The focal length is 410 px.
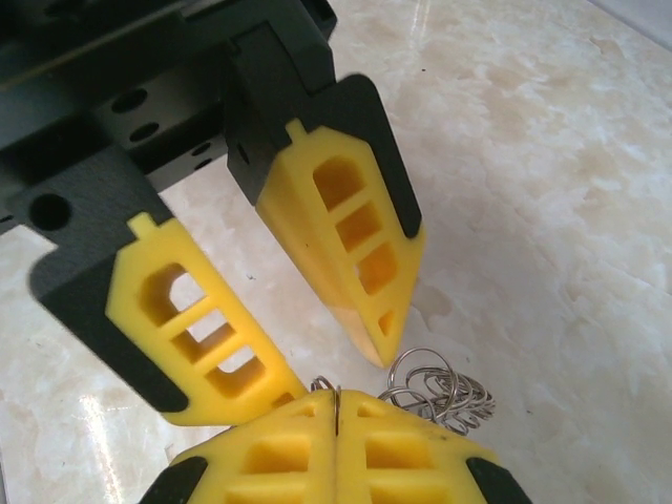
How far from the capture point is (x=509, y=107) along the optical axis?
40.6cm

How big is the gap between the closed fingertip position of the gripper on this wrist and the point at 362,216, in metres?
0.045

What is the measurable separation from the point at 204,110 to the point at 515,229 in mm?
293

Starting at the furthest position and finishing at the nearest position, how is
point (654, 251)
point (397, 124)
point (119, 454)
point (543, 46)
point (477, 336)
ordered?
point (543, 46) > point (397, 124) > point (654, 251) > point (477, 336) > point (119, 454)

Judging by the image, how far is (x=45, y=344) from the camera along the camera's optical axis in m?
0.272

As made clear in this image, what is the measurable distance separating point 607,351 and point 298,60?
29.7 centimetres

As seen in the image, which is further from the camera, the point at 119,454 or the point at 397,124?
the point at 397,124

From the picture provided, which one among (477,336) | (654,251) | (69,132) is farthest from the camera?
(654,251)

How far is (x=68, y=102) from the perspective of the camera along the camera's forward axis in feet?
0.216

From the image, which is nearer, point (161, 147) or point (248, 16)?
point (248, 16)

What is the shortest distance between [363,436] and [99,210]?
0.197 ft

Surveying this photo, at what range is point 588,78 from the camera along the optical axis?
433mm

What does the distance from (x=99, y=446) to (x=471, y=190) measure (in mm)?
325

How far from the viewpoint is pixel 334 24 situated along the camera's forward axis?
0.355 feet

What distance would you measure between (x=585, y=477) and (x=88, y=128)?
29.6 centimetres

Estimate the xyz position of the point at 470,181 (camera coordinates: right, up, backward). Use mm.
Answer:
(116, 65, -356)

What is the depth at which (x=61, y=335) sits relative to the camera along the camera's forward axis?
276 mm

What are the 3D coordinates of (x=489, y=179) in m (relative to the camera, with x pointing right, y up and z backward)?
(0.133, 0.067, -0.358)

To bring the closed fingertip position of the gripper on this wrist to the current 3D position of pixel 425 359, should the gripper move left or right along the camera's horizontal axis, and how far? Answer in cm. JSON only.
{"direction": "right", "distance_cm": 5.9}

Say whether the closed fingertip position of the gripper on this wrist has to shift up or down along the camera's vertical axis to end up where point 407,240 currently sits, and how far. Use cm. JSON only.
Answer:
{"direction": "up", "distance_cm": 3.9}

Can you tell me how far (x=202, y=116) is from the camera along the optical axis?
0.322 feet

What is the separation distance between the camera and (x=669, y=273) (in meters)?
0.313

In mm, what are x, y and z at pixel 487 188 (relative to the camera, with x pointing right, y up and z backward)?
(129, 58, -352)

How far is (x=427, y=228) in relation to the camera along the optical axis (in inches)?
12.96

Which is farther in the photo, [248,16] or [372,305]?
[372,305]

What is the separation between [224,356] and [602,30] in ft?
1.942

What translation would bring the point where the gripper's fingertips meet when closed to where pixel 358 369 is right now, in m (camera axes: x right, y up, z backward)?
(0.014, -0.038, -0.177)
